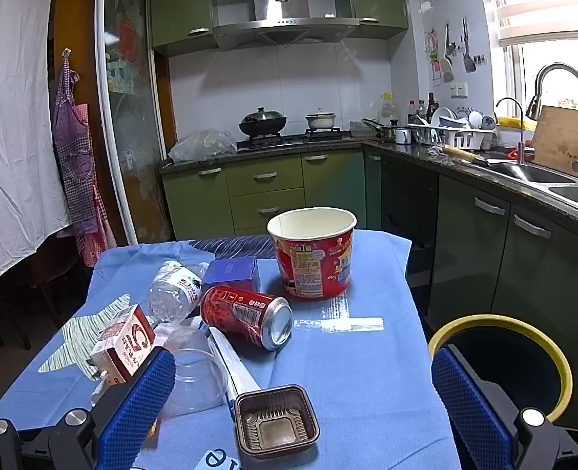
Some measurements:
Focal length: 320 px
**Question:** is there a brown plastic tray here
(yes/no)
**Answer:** Yes

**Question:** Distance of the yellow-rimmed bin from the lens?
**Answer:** 307 millimeters

